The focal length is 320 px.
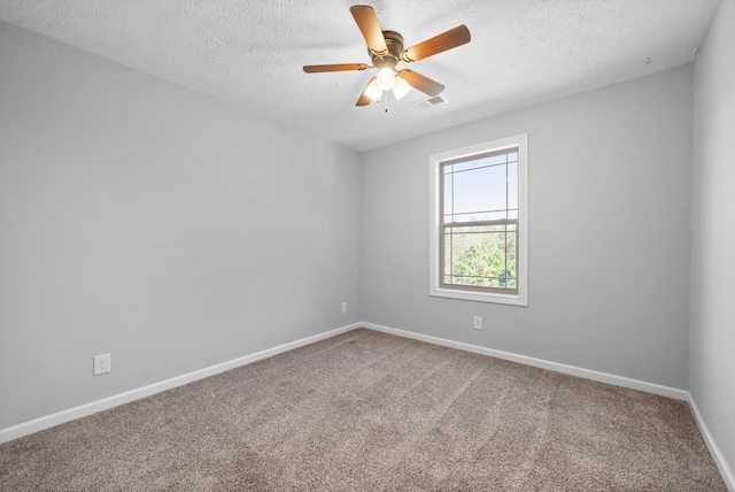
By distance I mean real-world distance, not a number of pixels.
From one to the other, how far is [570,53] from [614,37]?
0.83 feet

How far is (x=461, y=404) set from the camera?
2348 mm

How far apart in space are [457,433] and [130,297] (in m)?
2.53

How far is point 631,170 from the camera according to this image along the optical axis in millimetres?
2574

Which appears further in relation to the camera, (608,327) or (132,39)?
(608,327)

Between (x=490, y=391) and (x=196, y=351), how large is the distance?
8.27 feet

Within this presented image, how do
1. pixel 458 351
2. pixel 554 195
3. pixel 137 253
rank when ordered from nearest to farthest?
pixel 137 253
pixel 554 195
pixel 458 351

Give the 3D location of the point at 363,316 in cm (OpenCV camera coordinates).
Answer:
(-6, 101, 451)

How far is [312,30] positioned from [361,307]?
3371 mm

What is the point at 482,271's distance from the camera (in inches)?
140

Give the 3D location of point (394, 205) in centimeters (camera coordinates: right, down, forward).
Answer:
(35, -53, 414)

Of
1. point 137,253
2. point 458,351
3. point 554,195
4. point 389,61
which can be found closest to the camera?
point 389,61

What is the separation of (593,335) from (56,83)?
4.49m

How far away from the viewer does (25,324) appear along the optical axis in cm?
199

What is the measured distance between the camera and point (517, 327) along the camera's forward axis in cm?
317

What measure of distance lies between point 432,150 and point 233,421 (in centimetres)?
331

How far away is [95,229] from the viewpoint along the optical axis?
7.41 ft

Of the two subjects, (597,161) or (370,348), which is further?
(370,348)

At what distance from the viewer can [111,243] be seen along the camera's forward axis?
2.33 meters

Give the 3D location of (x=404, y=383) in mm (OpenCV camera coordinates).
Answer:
(319, 1172, 2705)

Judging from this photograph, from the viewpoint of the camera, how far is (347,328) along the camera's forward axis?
4.27 metres

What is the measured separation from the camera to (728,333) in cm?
161
